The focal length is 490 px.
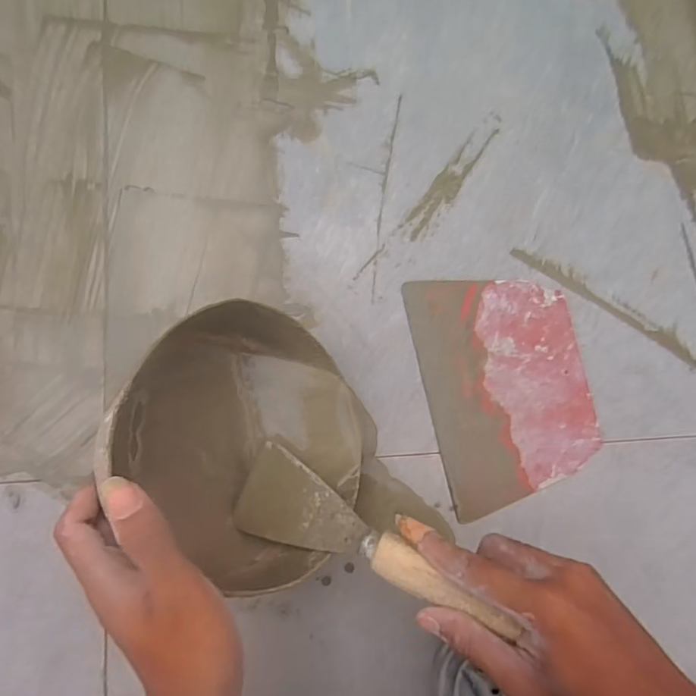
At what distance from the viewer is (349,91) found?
0.47 metres

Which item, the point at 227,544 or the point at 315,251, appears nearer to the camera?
the point at 227,544

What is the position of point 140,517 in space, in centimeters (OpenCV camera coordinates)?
(-10.3, 8.4, 24.5)

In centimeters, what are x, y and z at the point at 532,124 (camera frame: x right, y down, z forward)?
(17.9, -21.6, 47.9)

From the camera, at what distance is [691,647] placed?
1.414 ft

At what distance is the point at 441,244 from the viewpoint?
1.502 feet

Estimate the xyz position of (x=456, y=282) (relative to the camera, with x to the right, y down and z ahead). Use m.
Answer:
(0.099, -0.060, 0.453)

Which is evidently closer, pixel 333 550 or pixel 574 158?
pixel 333 550

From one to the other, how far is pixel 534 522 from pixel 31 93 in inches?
23.29

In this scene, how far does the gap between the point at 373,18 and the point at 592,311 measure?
35.1 cm

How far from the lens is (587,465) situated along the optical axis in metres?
0.44

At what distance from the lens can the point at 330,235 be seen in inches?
17.78

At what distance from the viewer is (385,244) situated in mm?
455

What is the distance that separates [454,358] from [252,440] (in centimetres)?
19.2

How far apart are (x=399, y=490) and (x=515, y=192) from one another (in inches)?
11.70

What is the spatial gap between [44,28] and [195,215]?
0.735 feet

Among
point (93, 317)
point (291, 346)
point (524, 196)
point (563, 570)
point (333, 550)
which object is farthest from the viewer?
point (524, 196)

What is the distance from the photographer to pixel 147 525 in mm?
244

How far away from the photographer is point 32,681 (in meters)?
0.38

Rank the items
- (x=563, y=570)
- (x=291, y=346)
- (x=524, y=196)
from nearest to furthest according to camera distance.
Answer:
(x=563, y=570)
(x=291, y=346)
(x=524, y=196)

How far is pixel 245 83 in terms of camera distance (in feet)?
1.51

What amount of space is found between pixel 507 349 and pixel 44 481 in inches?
16.13

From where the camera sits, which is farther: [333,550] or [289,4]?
[289,4]
